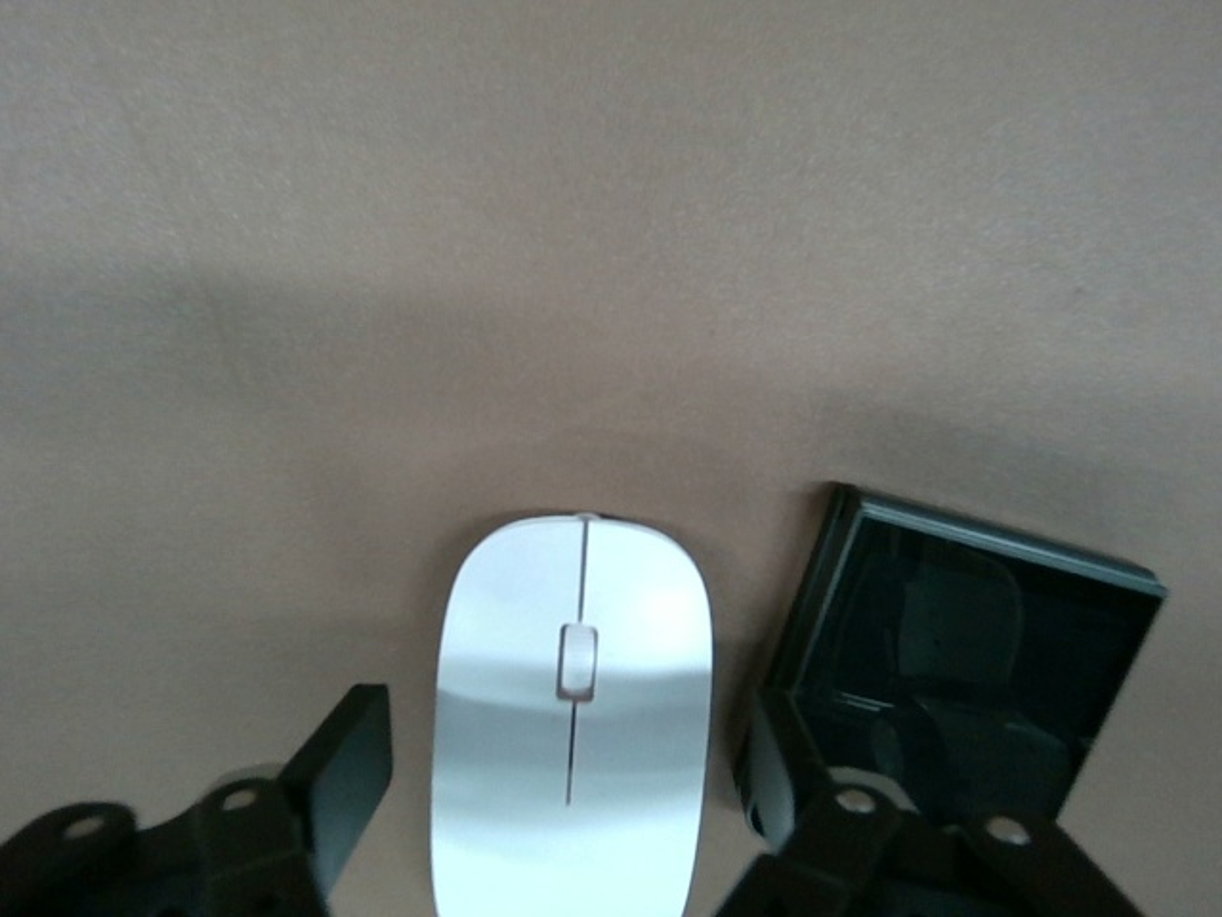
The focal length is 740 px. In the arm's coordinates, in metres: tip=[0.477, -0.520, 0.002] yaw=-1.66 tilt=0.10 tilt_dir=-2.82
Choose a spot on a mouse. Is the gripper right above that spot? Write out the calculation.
Mouse: pixel (575, 660)
Spot straight below the gripper: (570, 746)
Error right in the picture ≈ 0.003 m
Error up in the picture ≈ 0.027 m
Picture right, in the arm's axes = (cos(yaw), sin(yaw)) = (cos(-1.66), sin(-1.66)) = (-0.089, -0.996)
Picture up, in the arm's axes = (-sin(yaw), cos(yaw)) = (0.996, -0.089)
Move = error right × picture right + error up × picture up = 0.003 × (-0.089, -0.996) + 0.027 × (0.996, -0.089) = (0.027, -0.005) m
New position = tip + move = (0.477, -0.520) + (0.027, -0.005) = (0.504, -0.525) m
Distance to move = √(0.027² + (-0.005)²) = 0.027 m
Lined up (within 0.02 m)? 0.027 ≥ 0.02, so no
